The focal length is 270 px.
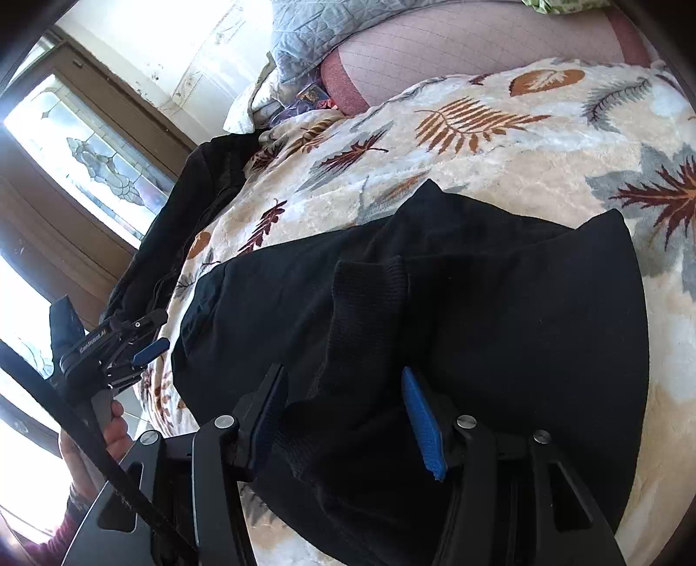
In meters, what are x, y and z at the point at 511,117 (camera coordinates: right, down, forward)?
(0.171, -0.185, 0.184)

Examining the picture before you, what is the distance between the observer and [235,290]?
0.775 feet

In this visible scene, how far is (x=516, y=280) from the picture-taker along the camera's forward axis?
0.111m

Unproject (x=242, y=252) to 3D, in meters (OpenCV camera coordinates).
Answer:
(-0.145, -0.068, 0.360)

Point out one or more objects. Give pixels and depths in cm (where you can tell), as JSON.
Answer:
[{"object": "ribbed cuff", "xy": [370, 283], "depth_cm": 11.6}, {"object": "window", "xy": [92, 153]}]

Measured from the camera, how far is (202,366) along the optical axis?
219mm

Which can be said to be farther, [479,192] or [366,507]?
[479,192]

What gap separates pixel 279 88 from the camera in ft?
1.708

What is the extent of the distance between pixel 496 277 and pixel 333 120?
1.942 feet

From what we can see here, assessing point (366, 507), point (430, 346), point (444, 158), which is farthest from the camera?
point (444, 158)

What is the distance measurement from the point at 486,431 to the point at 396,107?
467mm

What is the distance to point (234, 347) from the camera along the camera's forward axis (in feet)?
0.684

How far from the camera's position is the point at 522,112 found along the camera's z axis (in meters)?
0.178

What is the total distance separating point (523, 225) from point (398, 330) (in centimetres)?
9.6

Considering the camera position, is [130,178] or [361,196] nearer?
[361,196]

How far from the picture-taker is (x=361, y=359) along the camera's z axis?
111 mm

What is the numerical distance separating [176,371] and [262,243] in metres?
0.191

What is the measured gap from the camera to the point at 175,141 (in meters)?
0.947
